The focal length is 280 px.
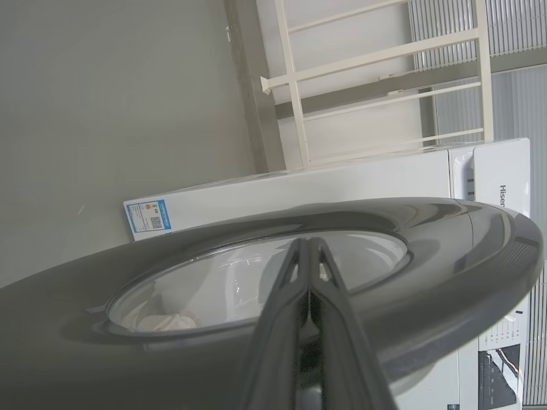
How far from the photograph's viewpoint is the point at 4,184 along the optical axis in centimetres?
54.2

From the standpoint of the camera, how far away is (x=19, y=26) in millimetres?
590

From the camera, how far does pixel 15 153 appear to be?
0.565m

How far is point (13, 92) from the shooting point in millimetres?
571

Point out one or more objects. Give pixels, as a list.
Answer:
- cream railing [377, 80]

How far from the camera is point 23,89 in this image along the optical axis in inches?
23.16
